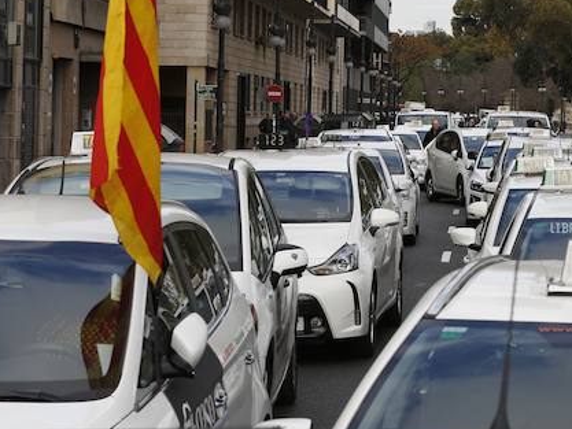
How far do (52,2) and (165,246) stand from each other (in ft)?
108

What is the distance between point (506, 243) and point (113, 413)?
479 cm

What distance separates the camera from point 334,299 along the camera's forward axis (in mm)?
13115

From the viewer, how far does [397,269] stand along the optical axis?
617 inches

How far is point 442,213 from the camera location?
34.4 m

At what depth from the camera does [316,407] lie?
36.8 feet

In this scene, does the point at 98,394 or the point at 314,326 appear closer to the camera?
the point at 98,394

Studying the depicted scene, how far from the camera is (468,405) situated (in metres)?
4.78

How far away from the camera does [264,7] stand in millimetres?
70583

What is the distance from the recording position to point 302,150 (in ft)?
52.7

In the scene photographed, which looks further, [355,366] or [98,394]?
[355,366]

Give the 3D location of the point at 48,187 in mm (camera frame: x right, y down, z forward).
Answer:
(-1633, -190, 11447)

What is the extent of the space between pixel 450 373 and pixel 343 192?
976cm

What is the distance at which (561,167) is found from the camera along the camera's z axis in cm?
1266

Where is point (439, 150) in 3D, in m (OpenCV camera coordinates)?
(3.56, -1.49, 38.08)

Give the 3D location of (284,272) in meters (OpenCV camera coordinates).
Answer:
(-0.01, 0.36, 10.24)

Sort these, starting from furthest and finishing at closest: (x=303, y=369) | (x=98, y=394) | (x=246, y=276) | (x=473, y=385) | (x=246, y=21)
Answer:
(x=246, y=21) → (x=303, y=369) → (x=246, y=276) → (x=98, y=394) → (x=473, y=385)

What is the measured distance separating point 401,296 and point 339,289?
2.92 m

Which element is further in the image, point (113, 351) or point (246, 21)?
point (246, 21)

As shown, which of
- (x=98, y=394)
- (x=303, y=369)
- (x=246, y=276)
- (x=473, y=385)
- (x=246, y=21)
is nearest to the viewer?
(x=473, y=385)

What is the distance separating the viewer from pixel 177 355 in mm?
6315

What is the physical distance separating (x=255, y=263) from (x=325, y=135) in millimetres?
25752

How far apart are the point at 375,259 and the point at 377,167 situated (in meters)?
4.53
